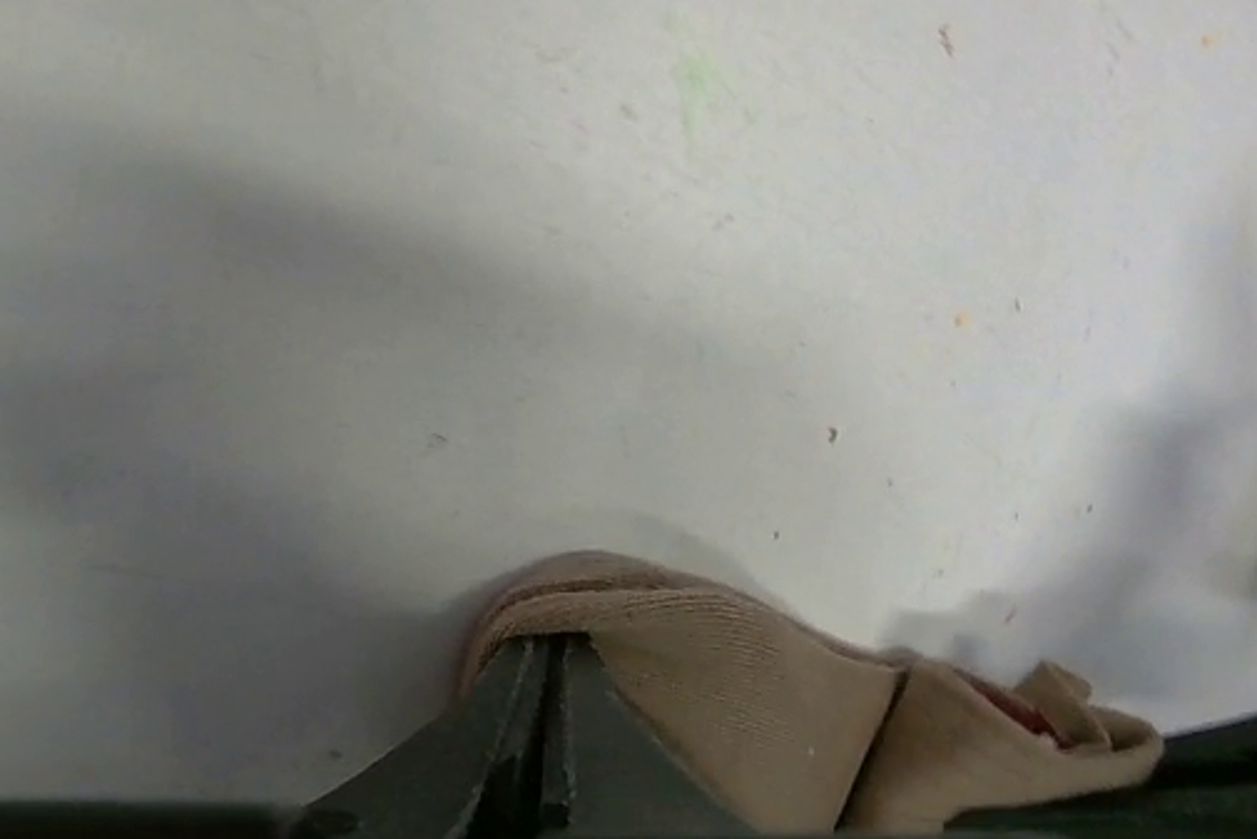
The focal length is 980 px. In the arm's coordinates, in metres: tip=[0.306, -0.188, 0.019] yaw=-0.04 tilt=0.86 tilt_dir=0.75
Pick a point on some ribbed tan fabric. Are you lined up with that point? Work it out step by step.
Ribbed tan fabric: pixel (812, 733)
Where the gripper would land if lowered straight down: (512, 622)
Offset right in the picture ≈ 0.068 m
Offset up in the picture ≈ -0.039 m
Picture right, in the arm's axes = (cos(yaw), sin(yaw)) = (cos(-0.04), sin(-0.04)) = (0.999, -0.040)
Picture up, in the arm's axes = (-sin(yaw), cos(yaw)) = (0.040, 0.999)
Move = offset right * picture right + offset up * picture up = 0.068 * (0.999, -0.040) + (-0.039) * (0.040, 0.999) = (0.066, -0.042) m
New position = tip + move = (0.306, -0.188) + (0.066, -0.042) = (0.372, -0.230) m
Length of the move = sqrt(0.066^2 + (-0.042)^2) = 0.078 m
Lined up (within 0.02 m)? 0.078 >= 0.02, so no
